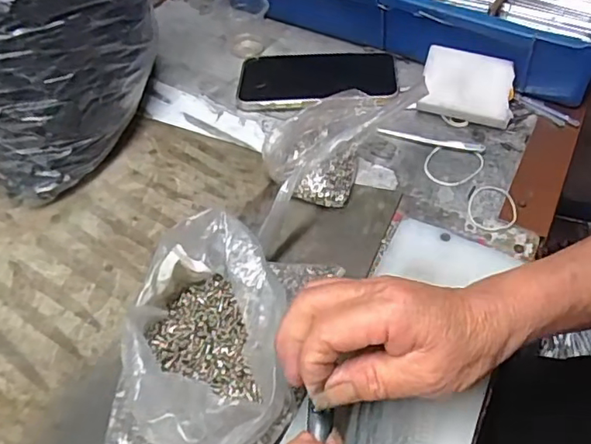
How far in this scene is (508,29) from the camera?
42.6 cm

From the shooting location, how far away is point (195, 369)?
0.346m

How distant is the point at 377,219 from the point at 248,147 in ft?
0.430

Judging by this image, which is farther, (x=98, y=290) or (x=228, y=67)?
(x=228, y=67)

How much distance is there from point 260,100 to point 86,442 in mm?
280

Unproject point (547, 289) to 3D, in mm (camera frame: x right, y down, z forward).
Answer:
(140, 38, 292)

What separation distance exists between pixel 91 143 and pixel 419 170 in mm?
248

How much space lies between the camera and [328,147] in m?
0.362

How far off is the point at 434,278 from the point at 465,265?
0.076ft

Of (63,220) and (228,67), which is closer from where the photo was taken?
(63,220)

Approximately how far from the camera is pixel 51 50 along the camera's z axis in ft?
1.260

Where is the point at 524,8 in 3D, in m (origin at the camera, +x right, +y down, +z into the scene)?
(0.213, -0.199, 0.462)

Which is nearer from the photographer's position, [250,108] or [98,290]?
[98,290]

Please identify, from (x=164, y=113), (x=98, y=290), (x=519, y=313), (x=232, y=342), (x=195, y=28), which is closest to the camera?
(x=519, y=313)

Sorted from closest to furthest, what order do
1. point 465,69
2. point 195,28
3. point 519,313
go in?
point 519,313
point 465,69
point 195,28

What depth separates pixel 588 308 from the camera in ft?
0.976

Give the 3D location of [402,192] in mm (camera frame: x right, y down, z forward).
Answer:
(85, -24, 427)

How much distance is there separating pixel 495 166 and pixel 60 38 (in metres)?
0.328

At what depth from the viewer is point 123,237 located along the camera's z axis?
0.427 m

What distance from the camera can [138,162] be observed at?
471 millimetres

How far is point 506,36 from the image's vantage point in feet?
1.417

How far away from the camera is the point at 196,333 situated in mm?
359

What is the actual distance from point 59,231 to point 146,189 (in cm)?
6.1
